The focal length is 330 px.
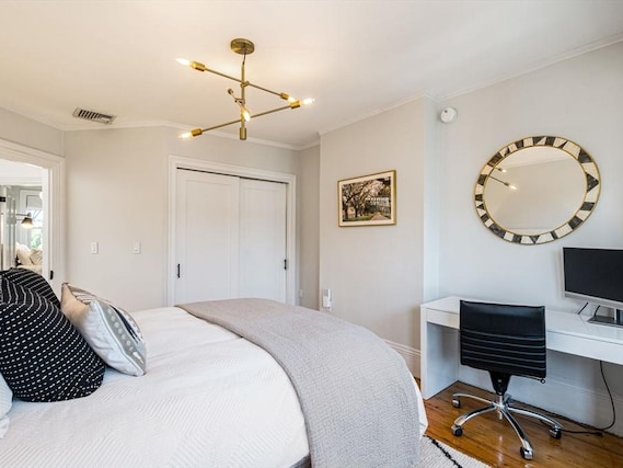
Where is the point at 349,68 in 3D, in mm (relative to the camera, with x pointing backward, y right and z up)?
(-2413, 279, 1194)

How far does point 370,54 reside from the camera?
222 centimetres

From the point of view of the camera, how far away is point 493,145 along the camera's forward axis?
259 cm

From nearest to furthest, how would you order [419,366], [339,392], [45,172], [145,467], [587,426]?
[145,467]
[339,392]
[587,426]
[419,366]
[45,172]

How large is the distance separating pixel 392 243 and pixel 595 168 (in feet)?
5.00

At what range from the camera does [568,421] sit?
2191mm

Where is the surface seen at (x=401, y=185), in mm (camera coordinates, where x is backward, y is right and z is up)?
(-2973, 805, 430)

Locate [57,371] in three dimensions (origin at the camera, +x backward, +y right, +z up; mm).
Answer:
(-1039, -774, -418)

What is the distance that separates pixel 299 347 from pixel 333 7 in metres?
1.74

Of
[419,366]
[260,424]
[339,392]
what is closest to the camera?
[260,424]

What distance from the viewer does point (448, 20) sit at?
73.5 inches

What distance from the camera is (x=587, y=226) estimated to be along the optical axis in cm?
214

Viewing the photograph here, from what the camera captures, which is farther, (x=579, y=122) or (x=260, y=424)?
(x=579, y=122)

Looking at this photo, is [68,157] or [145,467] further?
[68,157]

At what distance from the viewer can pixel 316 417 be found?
1252 mm

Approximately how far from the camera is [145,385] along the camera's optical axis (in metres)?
1.16

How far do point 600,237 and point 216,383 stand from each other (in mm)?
2417

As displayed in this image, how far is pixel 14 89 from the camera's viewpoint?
2.73 m

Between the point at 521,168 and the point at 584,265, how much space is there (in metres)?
0.80

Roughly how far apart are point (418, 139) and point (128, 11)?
2192mm

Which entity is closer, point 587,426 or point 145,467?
point 145,467

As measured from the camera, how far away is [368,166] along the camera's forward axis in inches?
129

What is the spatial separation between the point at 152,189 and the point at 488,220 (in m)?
3.15
